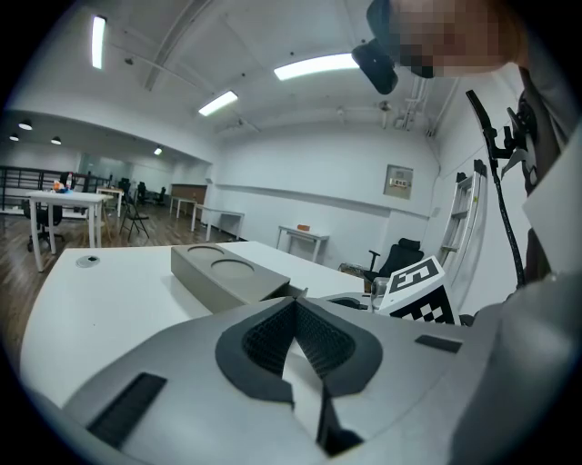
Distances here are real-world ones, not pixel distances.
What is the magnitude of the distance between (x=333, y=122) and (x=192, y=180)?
197.44 inches

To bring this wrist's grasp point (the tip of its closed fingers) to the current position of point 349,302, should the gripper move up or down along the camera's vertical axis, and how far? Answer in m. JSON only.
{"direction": "down", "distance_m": 0.055}

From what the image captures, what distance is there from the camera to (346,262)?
2397 millimetres

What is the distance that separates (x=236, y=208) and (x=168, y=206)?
12.449 feet

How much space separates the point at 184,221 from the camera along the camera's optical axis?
385.3cm

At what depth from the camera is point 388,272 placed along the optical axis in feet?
5.640

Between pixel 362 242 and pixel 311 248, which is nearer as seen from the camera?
pixel 362 242

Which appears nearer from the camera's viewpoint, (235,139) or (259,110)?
(259,110)

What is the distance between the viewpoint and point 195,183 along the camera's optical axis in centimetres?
426.2

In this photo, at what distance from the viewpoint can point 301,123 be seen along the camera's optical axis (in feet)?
8.688

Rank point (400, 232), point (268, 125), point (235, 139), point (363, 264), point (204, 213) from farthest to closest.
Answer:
point (204, 213), point (235, 139), point (268, 125), point (363, 264), point (400, 232)

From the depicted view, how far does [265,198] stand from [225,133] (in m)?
2.669

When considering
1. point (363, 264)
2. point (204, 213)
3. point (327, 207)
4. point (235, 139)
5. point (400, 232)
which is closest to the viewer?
point (400, 232)

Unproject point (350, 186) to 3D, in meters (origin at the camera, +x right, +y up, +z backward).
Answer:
(1.016, 0.789, -2.278)

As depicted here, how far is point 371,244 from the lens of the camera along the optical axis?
7.236 ft

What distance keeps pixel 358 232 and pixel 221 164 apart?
4.345m

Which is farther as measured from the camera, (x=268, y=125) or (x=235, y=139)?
(x=235, y=139)

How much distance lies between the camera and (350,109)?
5.830 feet

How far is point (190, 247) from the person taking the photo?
266 mm

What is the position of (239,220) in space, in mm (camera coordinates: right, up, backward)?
(-1453, 293, -3592)

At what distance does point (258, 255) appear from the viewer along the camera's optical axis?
550 millimetres

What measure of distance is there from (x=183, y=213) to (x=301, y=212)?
531.7cm

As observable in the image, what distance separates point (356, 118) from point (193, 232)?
445.0cm

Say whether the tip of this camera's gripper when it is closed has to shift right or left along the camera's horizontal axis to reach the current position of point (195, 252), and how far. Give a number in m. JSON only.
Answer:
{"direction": "left", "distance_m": 0.214}

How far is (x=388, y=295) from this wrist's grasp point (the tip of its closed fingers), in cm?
8.5

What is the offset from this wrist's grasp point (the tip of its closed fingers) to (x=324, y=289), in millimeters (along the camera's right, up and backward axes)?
(84, -119, -274)

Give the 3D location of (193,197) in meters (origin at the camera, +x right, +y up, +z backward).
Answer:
(-3.750, 1.261, -4.442)
